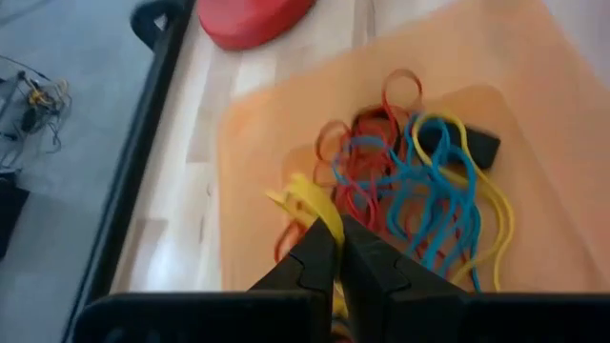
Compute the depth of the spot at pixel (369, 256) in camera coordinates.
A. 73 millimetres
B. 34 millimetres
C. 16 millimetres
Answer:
A
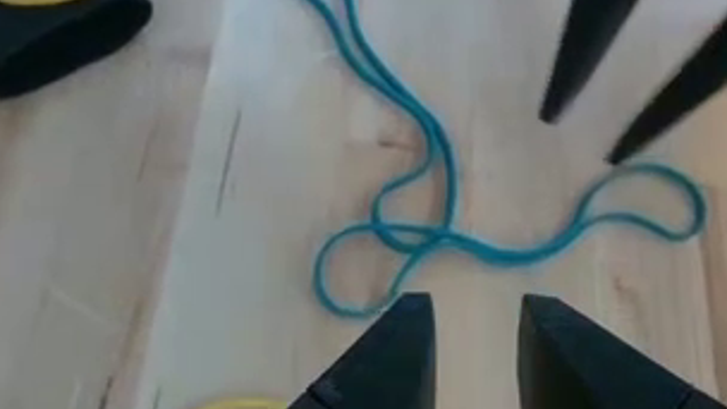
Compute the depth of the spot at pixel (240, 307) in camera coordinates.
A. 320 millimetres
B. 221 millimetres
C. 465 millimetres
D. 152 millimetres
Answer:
B
